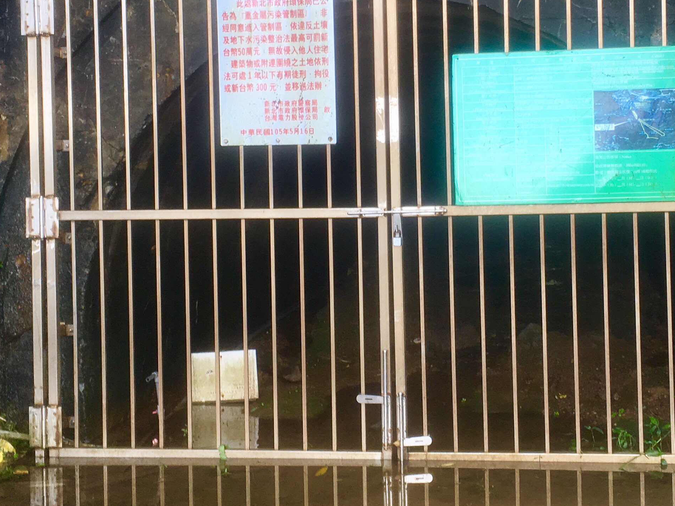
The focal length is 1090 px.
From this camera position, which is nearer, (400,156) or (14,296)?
(14,296)

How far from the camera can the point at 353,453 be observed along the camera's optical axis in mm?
5007

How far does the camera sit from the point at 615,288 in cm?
834

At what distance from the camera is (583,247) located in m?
8.76

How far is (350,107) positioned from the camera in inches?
348

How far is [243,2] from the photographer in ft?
16.1

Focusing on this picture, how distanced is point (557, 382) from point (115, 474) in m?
3.22

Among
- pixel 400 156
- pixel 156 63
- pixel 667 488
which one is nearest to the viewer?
pixel 667 488

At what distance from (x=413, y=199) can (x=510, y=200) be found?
15.7ft

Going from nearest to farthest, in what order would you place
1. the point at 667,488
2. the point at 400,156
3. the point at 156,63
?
the point at 667,488, the point at 156,63, the point at 400,156

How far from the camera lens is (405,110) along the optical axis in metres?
9.22

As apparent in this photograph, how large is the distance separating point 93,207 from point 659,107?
2.84 m

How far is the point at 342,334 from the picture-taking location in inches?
331

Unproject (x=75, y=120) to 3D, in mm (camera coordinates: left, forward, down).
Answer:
(1307, 5505, -669)

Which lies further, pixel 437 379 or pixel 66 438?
pixel 437 379

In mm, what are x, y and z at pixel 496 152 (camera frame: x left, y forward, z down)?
(-701, 4733, -443)

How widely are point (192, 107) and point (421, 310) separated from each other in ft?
7.66

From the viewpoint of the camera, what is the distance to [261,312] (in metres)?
8.25

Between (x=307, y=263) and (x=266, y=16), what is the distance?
3.79 meters

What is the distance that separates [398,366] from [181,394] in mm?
2402

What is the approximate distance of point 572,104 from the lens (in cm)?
463

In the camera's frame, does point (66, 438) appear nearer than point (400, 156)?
Yes

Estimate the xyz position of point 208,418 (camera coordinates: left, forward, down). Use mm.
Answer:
(654, 5702, 843)
